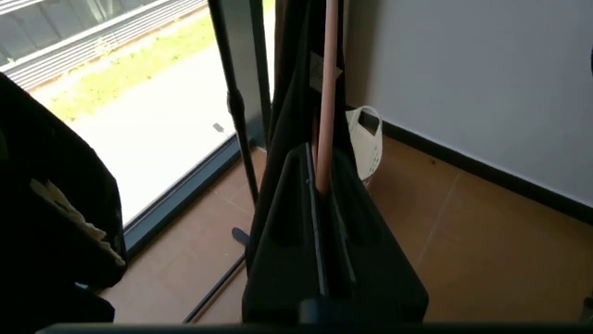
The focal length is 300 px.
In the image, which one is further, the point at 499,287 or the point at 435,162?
the point at 435,162

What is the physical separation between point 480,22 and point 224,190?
1314 millimetres

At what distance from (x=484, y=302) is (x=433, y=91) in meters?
0.883

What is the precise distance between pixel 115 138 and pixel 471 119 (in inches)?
59.42

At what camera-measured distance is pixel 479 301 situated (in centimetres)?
112.4

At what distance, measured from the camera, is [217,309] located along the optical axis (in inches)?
46.55

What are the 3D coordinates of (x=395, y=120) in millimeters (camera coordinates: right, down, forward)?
(528, -243, 1571)

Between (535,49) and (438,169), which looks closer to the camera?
(535,49)

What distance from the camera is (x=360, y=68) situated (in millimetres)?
1486

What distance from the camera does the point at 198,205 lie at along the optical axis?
152.6 centimetres

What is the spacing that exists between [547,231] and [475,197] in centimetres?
29.9

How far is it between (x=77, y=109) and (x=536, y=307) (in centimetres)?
180.0

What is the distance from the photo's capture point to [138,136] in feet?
4.179

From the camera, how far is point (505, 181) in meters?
1.419

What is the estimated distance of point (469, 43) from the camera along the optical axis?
1.144 m

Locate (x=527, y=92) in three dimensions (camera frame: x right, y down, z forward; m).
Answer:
(0.892, -0.284, 1.141)

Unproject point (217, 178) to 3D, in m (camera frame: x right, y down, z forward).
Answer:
(-0.411, 0.063, 1.627)

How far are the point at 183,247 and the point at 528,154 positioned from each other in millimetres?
1575

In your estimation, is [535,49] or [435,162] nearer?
[535,49]

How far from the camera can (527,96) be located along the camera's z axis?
1.151m

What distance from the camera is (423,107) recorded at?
142.8 centimetres
